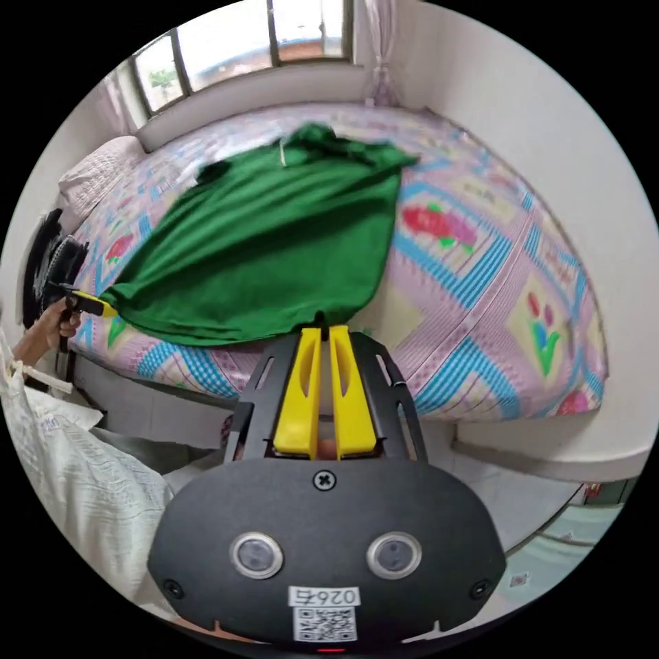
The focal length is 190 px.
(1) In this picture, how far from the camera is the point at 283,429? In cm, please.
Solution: 6.5 cm
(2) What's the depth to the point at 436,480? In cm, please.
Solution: 4.2 cm
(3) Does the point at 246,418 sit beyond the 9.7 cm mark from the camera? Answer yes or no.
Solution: No
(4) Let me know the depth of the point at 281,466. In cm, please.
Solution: 4.7 cm
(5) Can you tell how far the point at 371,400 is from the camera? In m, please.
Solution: 0.074 m
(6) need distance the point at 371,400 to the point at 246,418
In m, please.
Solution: 0.051 m
